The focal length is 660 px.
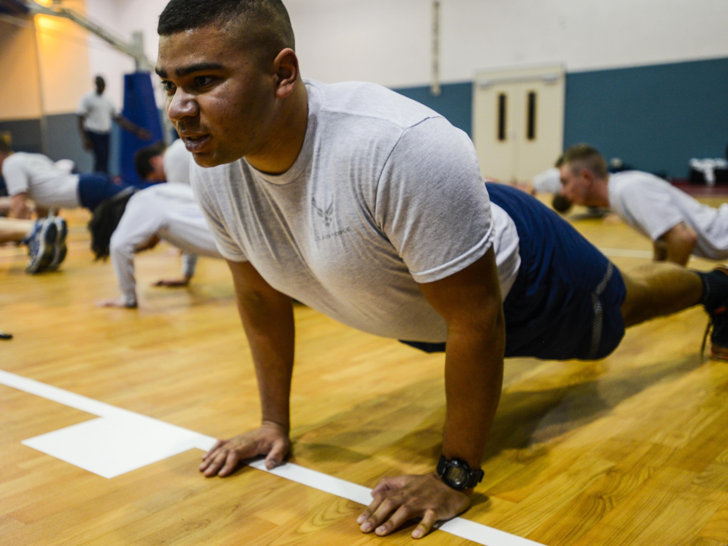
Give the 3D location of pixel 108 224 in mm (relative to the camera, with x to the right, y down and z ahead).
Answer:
(-1445, -277, 3711)

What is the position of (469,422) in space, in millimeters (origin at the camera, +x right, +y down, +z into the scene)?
(186, 265, 1179)

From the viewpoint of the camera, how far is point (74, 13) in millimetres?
7155

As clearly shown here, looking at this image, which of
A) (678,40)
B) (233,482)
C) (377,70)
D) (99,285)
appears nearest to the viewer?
(233,482)

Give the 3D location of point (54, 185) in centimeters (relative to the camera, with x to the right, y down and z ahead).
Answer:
(-250, -71, 530)

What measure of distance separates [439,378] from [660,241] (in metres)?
1.62

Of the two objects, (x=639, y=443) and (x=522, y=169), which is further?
(x=522, y=169)

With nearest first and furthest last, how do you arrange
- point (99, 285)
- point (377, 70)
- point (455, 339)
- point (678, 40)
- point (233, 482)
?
1. point (455, 339)
2. point (233, 482)
3. point (99, 285)
4. point (678, 40)
5. point (377, 70)

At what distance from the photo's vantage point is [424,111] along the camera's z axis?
1135 millimetres

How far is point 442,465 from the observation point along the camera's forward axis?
1.23 meters

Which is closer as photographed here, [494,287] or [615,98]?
[494,287]

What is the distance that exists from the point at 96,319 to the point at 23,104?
24.4 ft

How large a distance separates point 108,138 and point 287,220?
8.52 m

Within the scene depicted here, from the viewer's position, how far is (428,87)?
404 inches

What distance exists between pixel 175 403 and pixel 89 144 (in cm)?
781

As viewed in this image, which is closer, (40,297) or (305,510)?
(305,510)

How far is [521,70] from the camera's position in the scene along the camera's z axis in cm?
945

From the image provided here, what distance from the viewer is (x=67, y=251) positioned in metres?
4.63

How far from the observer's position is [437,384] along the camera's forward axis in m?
2.00

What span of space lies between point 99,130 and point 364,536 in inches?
342

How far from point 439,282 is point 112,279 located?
334 cm

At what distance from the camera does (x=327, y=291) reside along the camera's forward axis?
1376 mm

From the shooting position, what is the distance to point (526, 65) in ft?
30.9
